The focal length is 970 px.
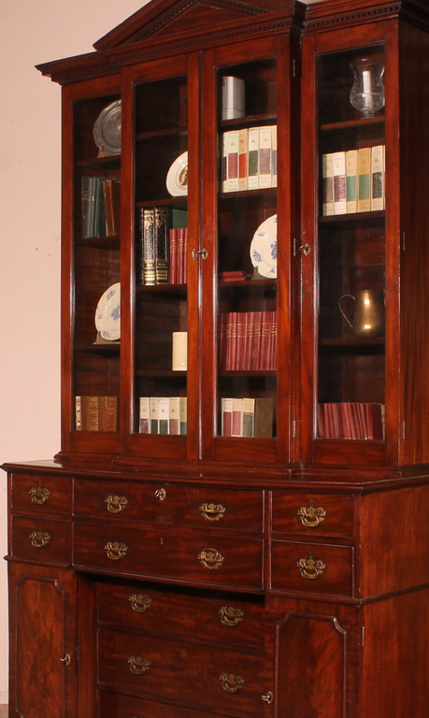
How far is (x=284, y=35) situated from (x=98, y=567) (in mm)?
1684

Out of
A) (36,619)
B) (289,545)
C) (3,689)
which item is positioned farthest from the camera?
(3,689)

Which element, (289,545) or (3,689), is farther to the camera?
(3,689)

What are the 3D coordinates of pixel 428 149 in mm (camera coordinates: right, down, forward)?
(621, -608, 2814)

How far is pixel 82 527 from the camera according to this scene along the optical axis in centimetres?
304

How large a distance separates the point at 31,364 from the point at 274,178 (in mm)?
1486

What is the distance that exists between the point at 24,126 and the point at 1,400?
3.59ft

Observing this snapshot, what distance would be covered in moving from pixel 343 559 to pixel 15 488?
124cm

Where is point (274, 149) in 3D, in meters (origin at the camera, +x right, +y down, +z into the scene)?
(0.18, -0.61, 2.85)

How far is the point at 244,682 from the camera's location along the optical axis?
9.09ft

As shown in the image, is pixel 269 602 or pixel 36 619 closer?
pixel 269 602

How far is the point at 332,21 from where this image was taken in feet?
9.04

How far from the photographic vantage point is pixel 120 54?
10.4ft

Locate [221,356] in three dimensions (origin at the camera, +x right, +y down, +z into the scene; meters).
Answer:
(0.02, -0.01, 2.93)

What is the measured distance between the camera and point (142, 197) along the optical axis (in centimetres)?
313

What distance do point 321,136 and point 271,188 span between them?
0.68 ft

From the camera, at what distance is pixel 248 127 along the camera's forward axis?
115 inches

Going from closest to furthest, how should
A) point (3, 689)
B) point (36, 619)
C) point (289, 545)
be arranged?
point (289, 545) < point (36, 619) < point (3, 689)

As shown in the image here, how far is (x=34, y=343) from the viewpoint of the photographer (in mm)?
3892

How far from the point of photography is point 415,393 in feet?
8.84

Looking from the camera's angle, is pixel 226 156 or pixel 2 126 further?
pixel 2 126

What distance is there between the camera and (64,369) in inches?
130

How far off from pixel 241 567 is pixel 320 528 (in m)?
0.29
